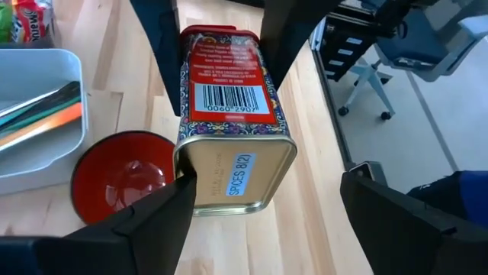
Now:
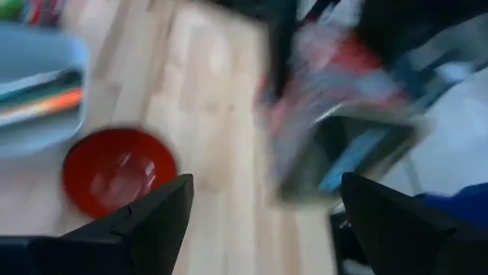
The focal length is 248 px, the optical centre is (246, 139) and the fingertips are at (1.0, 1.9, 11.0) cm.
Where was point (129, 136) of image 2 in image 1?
[134, 141]
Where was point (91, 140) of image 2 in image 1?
[95, 151]
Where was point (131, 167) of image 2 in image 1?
[142, 173]
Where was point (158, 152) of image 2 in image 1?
[166, 154]
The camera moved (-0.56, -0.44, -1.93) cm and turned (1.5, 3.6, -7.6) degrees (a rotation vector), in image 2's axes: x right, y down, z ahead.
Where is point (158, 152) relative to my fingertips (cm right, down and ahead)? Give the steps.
Same point in image 1: (166, 154)
Lens distortion: small
Without the rotation = (166, 154) rotated by (-1.5, -3.6, 7.6) degrees = (147, 149)
Parallax in x = 147 - 158 = -11 px
Pixels from centre = 147 - 246 = -99 px
Depth = (focal length * move right - pixels from centre * move ahead) / parallax = (248 * (-0.56) - (-99) * (-1.93)) / (-11) = (-138.88 - 191.07) / (-11) = -329.95 / (-11) = 30.0 cm
Right of the camera = (x - centre x) * depth / focal length = (158 - 246) * 30.0 / 248 = -10.6 cm
Down from the camera = (y - centre y) * depth / focal length = (152 - 139) * 30.0 / 248 = 1.6 cm
Offset = (right, down, depth) - fingertips = (-10.6, 1.6, 30.0) - (1.0, 1.9, 11.0) = (-11.6, -0.3, 19.0) cm
Between the fingers? no
